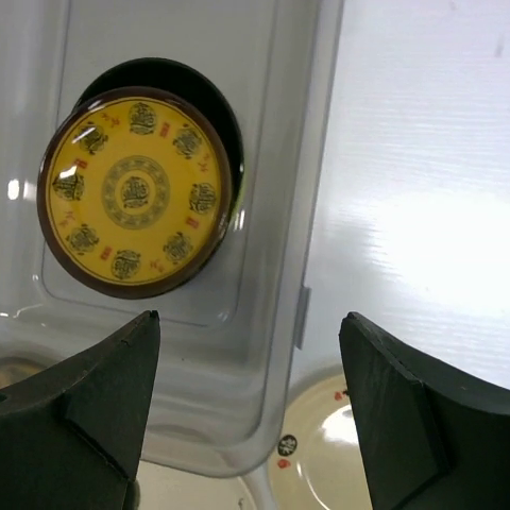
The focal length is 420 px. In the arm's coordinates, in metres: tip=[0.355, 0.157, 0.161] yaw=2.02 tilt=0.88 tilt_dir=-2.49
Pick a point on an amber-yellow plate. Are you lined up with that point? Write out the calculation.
Amber-yellow plate: pixel (135, 183)
Where the gripper would land if lowered vertically: (306, 289)
Gap right in the picture ≈ -0.123 m
Gap up in the picture ≈ 0.081 m
Picture right, in the arm's axes = (cos(yaw), sin(yaw)) = (cos(2.02), sin(2.02)) = (-0.434, 0.901)
Picture up, in the arm's axes = (-sin(yaw), cos(yaw)) = (-0.901, -0.434)
Move = gap right × picture right + gap up × picture up = -0.123 × (-0.434, 0.901) + 0.081 × (-0.901, -0.434) = (-0.020, -0.146) m
Goal = tip + move = (0.355, 0.157) + (-0.020, -0.146) = (0.335, 0.011) m
Distance to move = √((-0.020)² + (-0.146)²) = 0.147 m
Lined up (within 0.02 m)? 0.147 ≥ 0.02, so no
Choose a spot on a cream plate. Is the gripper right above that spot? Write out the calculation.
Cream plate: pixel (317, 473)
Where the gripper would land if lowered vertically: (306, 289)
Gap right in the picture ≈ 0.007 m
Gap up in the picture ≈ -0.142 m
Picture right, in the arm's axes = (cos(yaw), sin(yaw)) = (cos(2.02), sin(2.02)) = (-0.434, 0.901)
Picture up, in the arm's axes = (-sin(yaw), cos(yaw)) = (-0.901, -0.434)
Move = gap right × picture right + gap up × picture up = 0.007 × (-0.434, 0.901) + (-0.142) × (-0.901, -0.434) = (0.125, 0.068) m
Goal = tip + move = (0.355, 0.157) + (0.125, 0.068) = (0.480, 0.225) m
Distance to move = √(0.125² + 0.068²) = 0.142 m
Lined up (within 0.02 m)? 0.142 ≥ 0.02, so no
